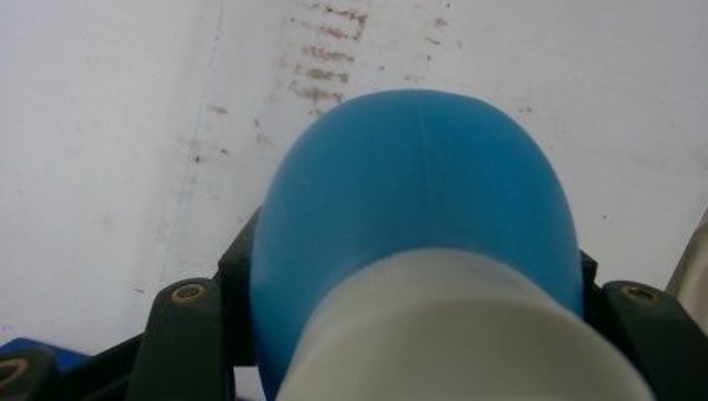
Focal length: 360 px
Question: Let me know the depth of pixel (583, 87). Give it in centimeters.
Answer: 20 cm.

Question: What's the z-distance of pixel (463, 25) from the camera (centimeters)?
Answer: 20 cm.

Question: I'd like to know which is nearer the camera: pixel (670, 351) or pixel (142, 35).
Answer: Pixel (670, 351).

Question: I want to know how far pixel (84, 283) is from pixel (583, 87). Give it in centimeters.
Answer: 32 cm.

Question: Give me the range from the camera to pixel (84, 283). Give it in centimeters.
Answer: 23 cm.

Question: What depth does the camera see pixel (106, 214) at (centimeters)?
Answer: 22 cm.

